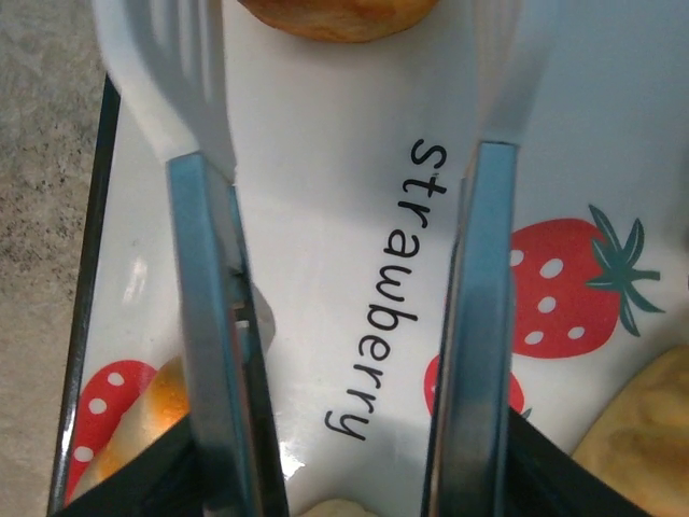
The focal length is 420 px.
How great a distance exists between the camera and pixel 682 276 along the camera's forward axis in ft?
0.425

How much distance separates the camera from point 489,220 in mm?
63

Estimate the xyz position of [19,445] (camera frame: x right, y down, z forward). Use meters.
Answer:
(-0.141, 0.082, 0.181)

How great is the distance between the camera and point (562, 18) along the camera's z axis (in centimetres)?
12.3

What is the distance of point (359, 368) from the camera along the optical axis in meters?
0.150

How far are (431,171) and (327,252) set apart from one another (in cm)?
4.3

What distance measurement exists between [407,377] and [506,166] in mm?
101

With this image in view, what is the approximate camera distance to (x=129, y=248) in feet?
0.496

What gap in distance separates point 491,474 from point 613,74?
0.398 ft

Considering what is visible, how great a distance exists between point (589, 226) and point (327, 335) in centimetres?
9.2

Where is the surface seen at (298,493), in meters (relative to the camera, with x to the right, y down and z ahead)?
(-0.018, 0.091, 0.160)

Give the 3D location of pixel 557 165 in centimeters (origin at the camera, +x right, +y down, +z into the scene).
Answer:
(6.6, -2.8, 13.0)

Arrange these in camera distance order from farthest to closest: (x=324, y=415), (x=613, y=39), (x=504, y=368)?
(x=324, y=415), (x=613, y=39), (x=504, y=368)

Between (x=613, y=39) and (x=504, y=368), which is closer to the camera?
(x=504, y=368)

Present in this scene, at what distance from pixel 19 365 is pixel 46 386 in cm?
1.4

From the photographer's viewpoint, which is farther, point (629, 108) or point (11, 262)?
point (11, 262)

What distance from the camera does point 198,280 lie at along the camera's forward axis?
0.223 feet

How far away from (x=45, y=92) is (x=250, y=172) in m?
0.085

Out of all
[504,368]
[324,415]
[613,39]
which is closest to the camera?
[504,368]

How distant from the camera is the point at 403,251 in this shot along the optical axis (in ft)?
0.462

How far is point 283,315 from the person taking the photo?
150mm

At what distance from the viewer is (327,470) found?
157 mm
